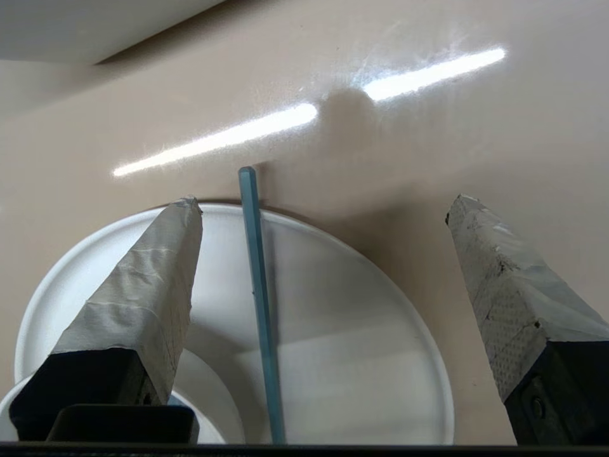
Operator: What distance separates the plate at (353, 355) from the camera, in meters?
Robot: 0.202 m
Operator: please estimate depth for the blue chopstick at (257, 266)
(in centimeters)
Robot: 18.9 cm
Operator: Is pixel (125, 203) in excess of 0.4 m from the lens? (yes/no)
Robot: No
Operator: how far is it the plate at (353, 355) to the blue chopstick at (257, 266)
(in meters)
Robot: 0.065 m
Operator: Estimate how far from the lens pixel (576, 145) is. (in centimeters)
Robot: 17.8 cm
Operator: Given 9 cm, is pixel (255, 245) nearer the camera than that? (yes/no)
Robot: No
